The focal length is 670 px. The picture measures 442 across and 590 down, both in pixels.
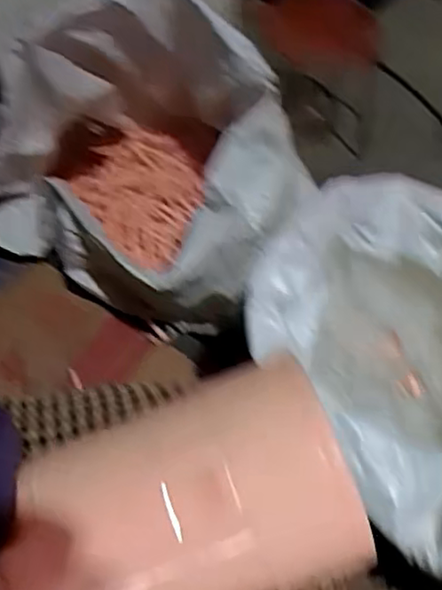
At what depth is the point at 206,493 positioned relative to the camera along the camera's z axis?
36.5 cm

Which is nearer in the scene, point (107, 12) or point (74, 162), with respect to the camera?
point (107, 12)

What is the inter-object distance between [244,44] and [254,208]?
215mm

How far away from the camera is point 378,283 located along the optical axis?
80.2 centimetres

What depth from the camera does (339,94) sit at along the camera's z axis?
1604mm

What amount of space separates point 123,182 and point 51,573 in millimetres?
878

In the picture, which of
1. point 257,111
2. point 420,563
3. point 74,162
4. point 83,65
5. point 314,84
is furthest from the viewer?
point 314,84

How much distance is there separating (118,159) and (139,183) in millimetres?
66

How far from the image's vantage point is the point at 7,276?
1.085 m

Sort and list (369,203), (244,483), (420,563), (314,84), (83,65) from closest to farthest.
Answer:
(244,483) → (420,563) → (369,203) → (83,65) → (314,84)

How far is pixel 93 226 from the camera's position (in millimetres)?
939

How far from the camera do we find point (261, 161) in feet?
2.926

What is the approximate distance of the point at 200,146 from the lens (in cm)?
124.3

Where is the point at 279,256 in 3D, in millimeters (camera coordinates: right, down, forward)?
(64, -41, 735)

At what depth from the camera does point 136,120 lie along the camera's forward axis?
1.181 metres

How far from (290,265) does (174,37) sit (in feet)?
1.265

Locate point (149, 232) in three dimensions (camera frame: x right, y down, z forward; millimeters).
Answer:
(-114, -100, 1083)

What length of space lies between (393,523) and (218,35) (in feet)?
2.078

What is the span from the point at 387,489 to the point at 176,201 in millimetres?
621

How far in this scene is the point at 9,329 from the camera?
3.378 feet

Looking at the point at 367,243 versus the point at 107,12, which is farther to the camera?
the point at 107,12

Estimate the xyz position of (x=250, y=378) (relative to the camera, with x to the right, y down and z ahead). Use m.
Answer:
(0.018, 0.051, 0.401)

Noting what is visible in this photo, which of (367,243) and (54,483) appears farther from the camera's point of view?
(367,243)
